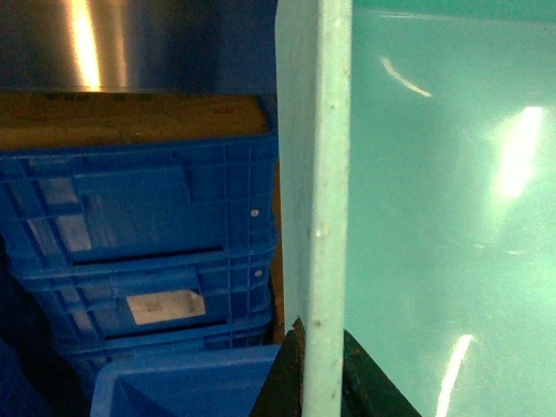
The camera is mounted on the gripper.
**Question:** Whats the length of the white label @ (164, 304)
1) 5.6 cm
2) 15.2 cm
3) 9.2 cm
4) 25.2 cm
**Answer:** 3

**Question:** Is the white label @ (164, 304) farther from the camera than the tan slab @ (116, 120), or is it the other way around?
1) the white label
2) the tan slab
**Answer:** 1

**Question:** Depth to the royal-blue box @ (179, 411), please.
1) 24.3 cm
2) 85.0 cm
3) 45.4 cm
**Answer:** 3

